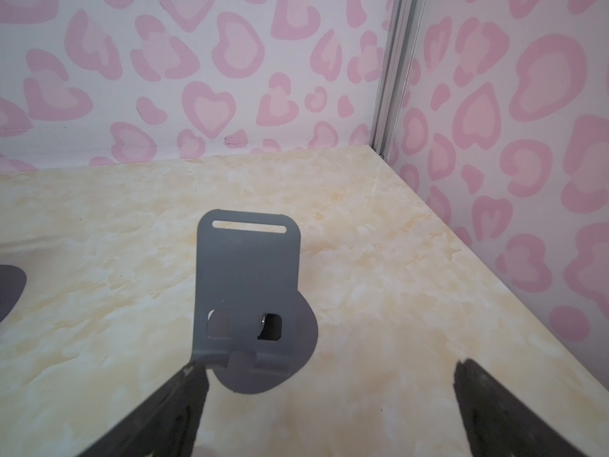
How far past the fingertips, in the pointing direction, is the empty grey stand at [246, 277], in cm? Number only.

5.5

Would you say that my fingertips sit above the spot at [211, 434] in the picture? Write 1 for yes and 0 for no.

1

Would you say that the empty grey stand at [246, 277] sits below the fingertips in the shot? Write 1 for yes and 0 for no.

0

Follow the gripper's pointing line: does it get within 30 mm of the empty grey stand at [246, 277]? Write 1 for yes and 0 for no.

0

